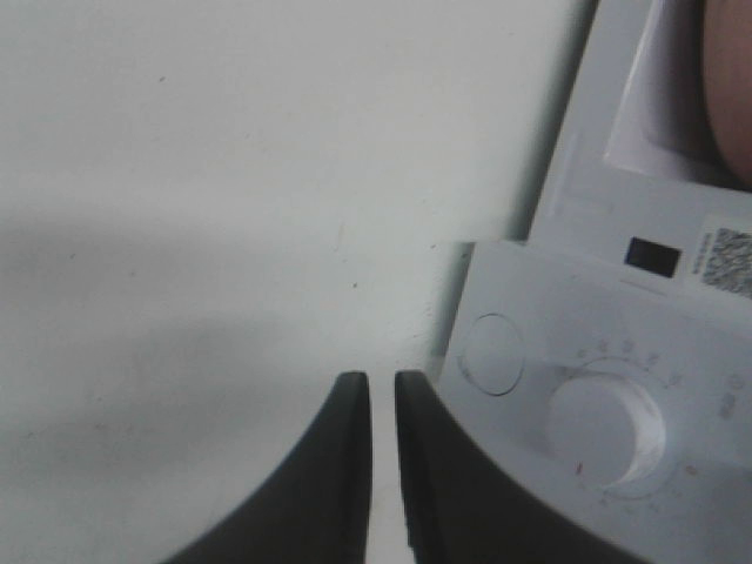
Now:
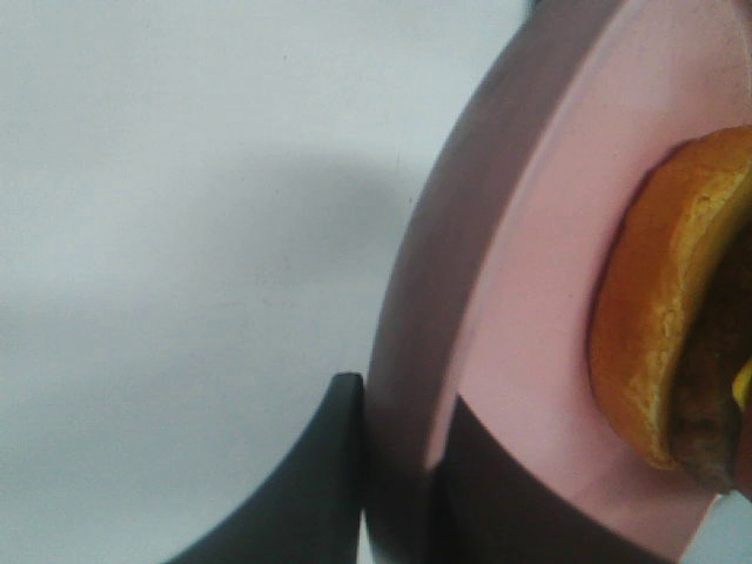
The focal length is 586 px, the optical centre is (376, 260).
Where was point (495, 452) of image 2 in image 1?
on the gripper
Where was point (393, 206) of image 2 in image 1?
[335, 314]
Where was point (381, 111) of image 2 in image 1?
[329, 189]
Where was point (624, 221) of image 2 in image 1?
out of view
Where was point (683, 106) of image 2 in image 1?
out of view
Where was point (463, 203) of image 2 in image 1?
moved
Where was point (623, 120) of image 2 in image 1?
out of view
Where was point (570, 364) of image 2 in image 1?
out of view
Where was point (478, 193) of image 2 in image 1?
moved
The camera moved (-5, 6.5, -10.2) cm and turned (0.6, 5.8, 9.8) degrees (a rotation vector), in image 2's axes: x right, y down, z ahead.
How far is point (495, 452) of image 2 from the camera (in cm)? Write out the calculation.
Same point in image 1: it moves with the camera, so can't triangulate
Estimated depth ~ 8.8 cm
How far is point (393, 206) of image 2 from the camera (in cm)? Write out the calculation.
Same point in image 1: (335, 314)
Lens distortion: small
Corrected for the turn = (335, 314) rotated by (-0.6, -5.8, -9.8) degrees = (285, 332)
Parallax in y = 332 - 206 = 126 px
Pixels from centre = 332 - 260 = 72 px
Depth = (focal length * move down - pixels from centre * move ahead) / parallax = (586 * 6.5 - 72 * (-10.2)) / 126 = (3809 - (-734.4)) / 126 = 4543.4 / 126 = 36.1 cm
